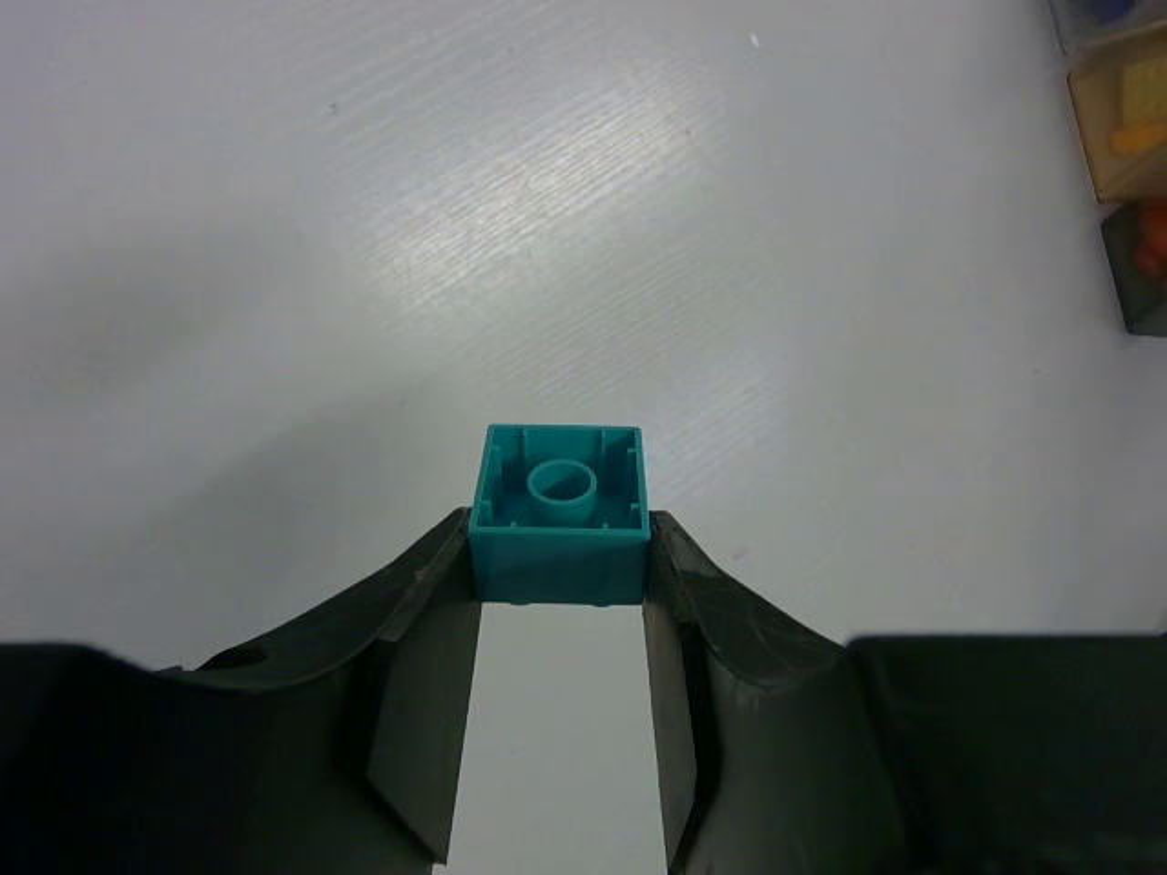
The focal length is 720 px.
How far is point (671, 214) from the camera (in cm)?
29.4
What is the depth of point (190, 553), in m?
0.256
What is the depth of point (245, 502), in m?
0.259
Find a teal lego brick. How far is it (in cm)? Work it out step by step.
Location: (560, 500)
Endpoints: (471, 514), (648, 514)
Apparent size = 648 − 471 = 177 px
True size ≈ 3.2 cm
Distance from the camera = focal length × true size / apparent size = 720 × 3.2 / 177 = 13.0 cm
